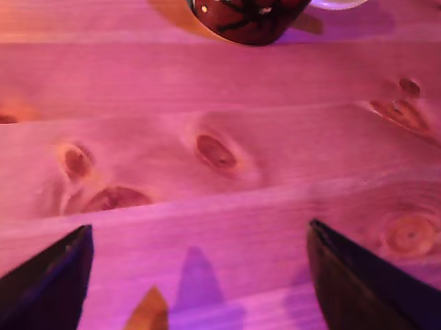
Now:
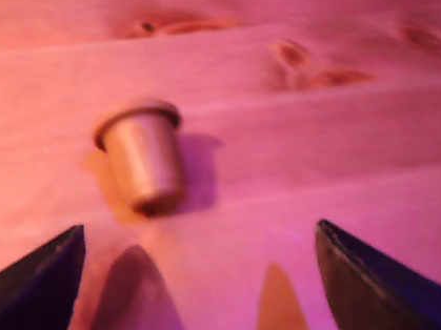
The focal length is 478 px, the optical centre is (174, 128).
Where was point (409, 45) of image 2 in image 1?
[198, 159]
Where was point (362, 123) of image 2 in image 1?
[122, 260]
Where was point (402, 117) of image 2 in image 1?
[164, 253]
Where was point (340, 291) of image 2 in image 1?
on the gripper
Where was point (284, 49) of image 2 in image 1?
[70, 157]
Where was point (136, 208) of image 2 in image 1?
out of view
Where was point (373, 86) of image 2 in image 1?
[147, 212]
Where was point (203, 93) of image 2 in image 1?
out of view
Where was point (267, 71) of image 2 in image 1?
[43, 187]
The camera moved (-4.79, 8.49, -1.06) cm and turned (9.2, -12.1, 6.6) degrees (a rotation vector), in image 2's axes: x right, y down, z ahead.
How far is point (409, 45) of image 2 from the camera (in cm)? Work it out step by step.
Match in image 1: (198, 159)
Lens distortion: small
Without the rotation = (198, 159) rotated by (-9.2, 12.1, -6.6) degrees = (312, 231)
Shift in y = 231 - 45 = 186 px
Pixels from centre = 231 - 128 = 103 px
Depth = (focal length * move down - pixels from centre * move ahead) / shift = (478 * 8.49 - 103 * (-1.06)) / 186 = (4058.22 - (-109.18)) / 186 = 4167.4 / 186 = 22.4 cm
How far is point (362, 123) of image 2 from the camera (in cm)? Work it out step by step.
Match in image 1: (122, 260)
Lens distortion: small
Without the rotation = (122, 260) rotated by (-9.2, 12.1, -6.6) degrees = (244, 347)
Shift in y = 347 - 123 = 224 px
Pixels from centre = 347 - 128 = 219 px
Depth = (focal length * move down - pixels from centre * move ahead) / shift = (478 * 8.49 - 219 * (-1.06)) / 224 = (4058.22 - (-232.14)) / 224 = 4290.36 / 224 = 19.2 cm
